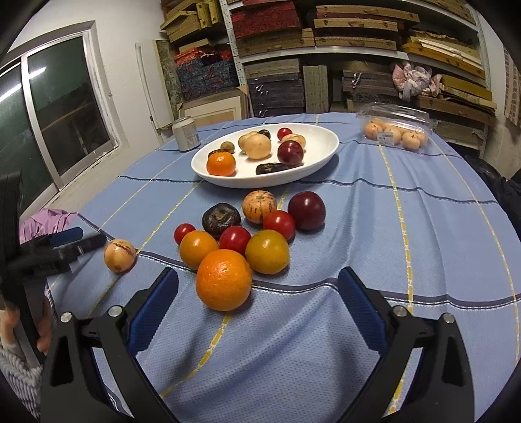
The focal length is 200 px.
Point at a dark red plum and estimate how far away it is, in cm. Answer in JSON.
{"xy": [307, 210], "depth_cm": 18.9}
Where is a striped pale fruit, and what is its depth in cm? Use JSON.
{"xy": [260, 206], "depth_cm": 20.5}
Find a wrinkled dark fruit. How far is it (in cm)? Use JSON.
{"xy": [221, 220], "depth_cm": 21.2}
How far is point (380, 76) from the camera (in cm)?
85.7
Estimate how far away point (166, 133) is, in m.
1.47
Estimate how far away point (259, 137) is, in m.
0.33
